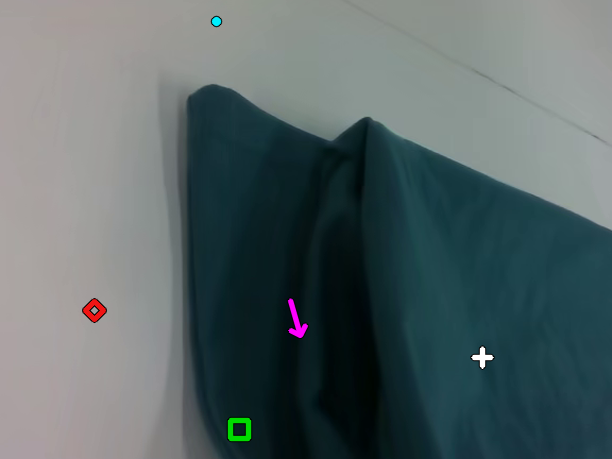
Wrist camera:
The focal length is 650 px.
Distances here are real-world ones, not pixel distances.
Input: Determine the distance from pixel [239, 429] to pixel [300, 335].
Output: It's about 3.9 cm.
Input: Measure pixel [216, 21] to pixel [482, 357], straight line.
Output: Somewhere around 18.7 cm.
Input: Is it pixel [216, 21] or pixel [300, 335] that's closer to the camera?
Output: Pixel [300, 335].
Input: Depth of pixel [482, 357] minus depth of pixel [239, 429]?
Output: It's 6.1 cm deeper.
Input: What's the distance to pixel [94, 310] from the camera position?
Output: Approximately 19.9 cm.
